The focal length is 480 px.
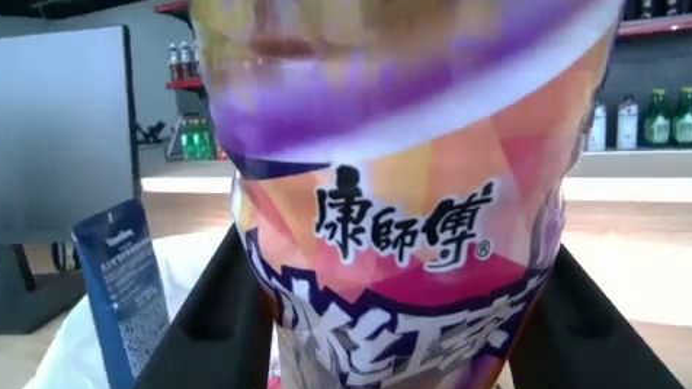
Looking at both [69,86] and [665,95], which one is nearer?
[69,86]

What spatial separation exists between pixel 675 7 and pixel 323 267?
1946 mm

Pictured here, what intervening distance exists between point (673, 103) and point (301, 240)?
1956 millimetres

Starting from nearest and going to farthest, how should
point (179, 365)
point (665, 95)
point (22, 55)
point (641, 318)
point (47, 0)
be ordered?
point (179, 365) → point (641, 318) → point (22, 55) → point (665, 95) → point (47, 0)

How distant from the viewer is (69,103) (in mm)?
634

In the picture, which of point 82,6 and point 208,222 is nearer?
point 208,222

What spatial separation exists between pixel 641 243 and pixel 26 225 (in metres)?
0.774

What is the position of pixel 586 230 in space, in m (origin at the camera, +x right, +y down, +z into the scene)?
(0.251, 0.037, 0.490)

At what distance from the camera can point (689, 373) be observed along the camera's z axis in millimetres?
418

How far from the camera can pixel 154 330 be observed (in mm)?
381

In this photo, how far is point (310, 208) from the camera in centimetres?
6.8

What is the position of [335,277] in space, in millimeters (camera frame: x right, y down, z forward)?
(-2, 13, 72)

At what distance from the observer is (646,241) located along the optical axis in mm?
468

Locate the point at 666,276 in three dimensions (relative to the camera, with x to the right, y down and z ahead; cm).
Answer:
(32.2, 8.2, 46.8)

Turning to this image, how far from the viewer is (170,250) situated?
1.489 ft

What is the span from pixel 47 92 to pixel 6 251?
0.254m

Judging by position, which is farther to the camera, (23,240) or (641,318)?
(23,240)

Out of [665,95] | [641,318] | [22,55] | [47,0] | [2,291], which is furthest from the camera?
[47,0]

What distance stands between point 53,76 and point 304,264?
68.4 cm

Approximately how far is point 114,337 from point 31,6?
4893 millimetres

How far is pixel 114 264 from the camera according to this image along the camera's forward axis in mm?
349

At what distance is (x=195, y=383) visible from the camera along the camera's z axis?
0.227 ft

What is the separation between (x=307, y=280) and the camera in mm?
75
